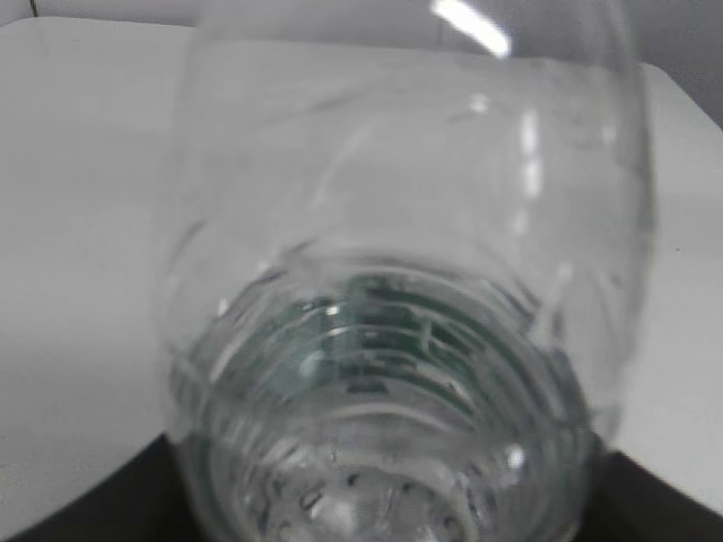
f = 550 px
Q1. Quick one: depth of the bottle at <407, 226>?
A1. 28.2 centimeters

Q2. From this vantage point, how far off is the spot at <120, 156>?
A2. 33.8 centimeters

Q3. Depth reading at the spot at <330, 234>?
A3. 27.4 centimeters

